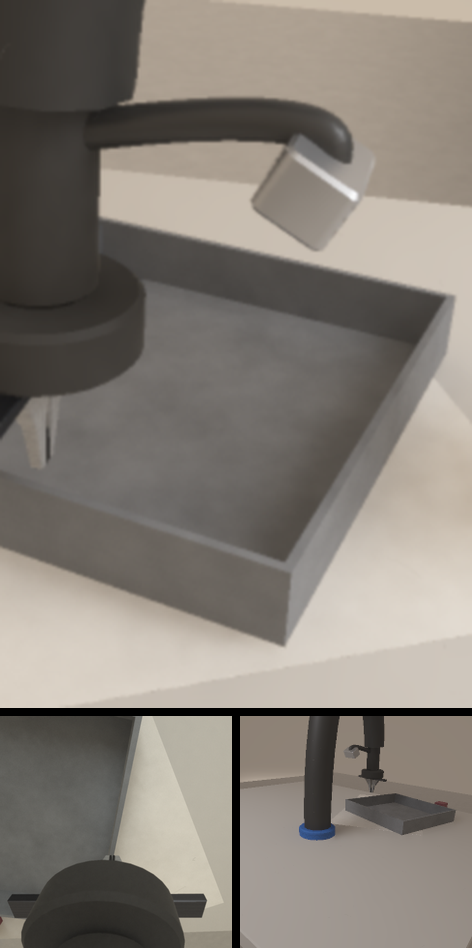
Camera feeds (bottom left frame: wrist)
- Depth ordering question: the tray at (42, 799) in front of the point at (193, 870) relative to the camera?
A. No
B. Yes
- B
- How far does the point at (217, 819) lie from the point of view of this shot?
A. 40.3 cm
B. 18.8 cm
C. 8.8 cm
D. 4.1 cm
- B
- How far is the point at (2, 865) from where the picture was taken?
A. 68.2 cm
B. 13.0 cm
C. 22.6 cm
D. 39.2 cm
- C
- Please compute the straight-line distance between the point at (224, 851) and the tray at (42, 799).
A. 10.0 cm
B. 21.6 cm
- B
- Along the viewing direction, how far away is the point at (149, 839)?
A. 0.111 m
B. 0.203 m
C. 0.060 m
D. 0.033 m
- B
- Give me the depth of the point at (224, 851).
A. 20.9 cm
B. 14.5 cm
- A
